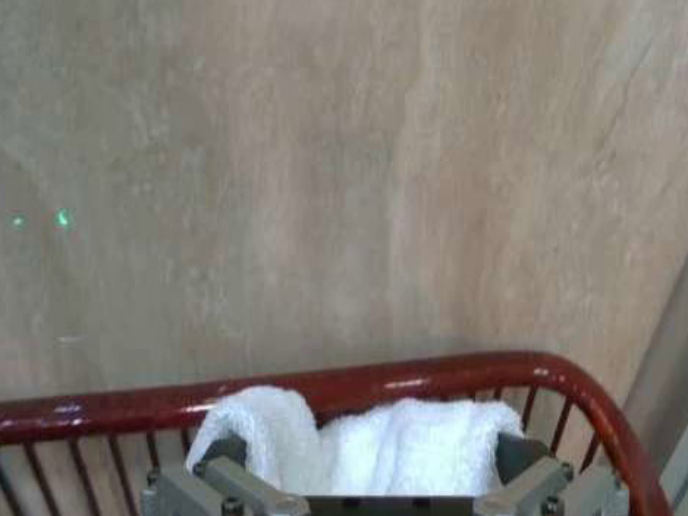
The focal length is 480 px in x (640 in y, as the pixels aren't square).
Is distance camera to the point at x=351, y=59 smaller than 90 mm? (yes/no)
No
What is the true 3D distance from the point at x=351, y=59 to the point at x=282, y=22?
30 mm
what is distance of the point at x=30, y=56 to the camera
186 mm
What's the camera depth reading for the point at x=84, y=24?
184 mm
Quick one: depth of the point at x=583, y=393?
243 mm
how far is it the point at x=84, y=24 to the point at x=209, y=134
54 mm
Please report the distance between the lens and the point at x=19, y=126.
197 mm
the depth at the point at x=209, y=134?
209 mm
